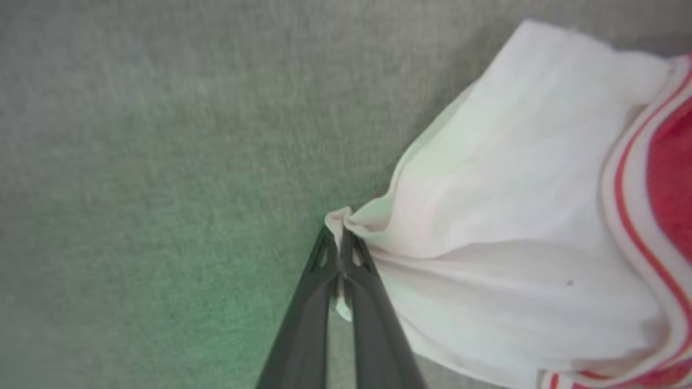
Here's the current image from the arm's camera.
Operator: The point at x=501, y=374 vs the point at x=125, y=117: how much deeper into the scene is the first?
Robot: 1.5 inches.
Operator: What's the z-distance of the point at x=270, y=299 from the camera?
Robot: 3.7 inches.
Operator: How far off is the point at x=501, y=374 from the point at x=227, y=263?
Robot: 5.0 inches.
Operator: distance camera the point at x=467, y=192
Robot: 3.6 inches.
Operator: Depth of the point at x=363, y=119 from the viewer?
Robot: 3.2 inches.
